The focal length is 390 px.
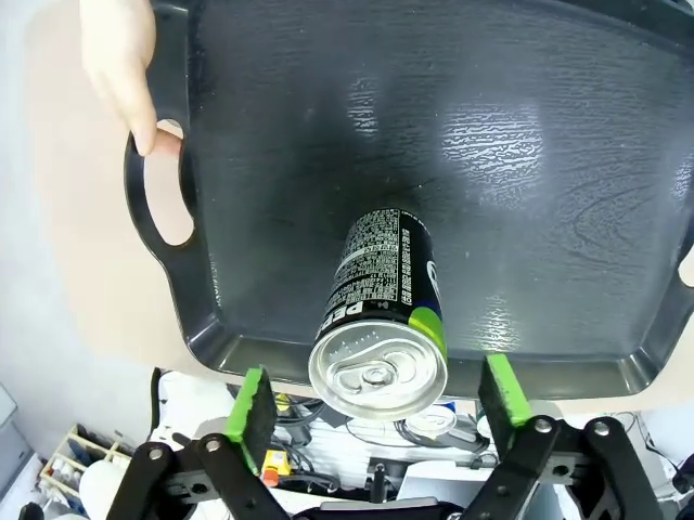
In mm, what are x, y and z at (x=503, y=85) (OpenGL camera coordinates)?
(91, 104, -198)

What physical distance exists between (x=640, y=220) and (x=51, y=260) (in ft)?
7.818

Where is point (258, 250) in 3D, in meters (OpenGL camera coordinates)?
(-0.062, 0.010, -0.273)

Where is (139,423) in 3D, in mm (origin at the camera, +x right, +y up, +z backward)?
(-1433, -1093, -2303)

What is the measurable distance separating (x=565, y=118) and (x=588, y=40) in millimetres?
53

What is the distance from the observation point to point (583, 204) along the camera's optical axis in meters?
0.223

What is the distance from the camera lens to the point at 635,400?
51.4 centimetres

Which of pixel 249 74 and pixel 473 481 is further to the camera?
pixel 473 481

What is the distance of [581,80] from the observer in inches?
7.35

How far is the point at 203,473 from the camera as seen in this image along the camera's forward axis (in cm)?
9.1

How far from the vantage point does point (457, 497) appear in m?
0.813

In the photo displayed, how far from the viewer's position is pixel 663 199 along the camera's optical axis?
0.684 feet

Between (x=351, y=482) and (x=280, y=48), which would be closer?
(x=280, y=48)

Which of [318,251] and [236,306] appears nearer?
[318,251]

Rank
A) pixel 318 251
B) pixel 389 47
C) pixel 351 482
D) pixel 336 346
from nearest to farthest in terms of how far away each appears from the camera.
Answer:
pixel 336 346 → pixel 389 47 → pixel 318 251 → pixel 351 482

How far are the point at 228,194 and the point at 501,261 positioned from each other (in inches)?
7.48

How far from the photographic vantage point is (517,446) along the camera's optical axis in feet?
0.281

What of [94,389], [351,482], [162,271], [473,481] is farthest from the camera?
[94,389]

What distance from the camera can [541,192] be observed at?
225 millimetres

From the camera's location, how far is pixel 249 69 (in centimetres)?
21.3

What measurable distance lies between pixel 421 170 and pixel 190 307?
0.191 metres

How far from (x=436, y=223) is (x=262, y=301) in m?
0.141

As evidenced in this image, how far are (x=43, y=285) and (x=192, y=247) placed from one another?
2321mm
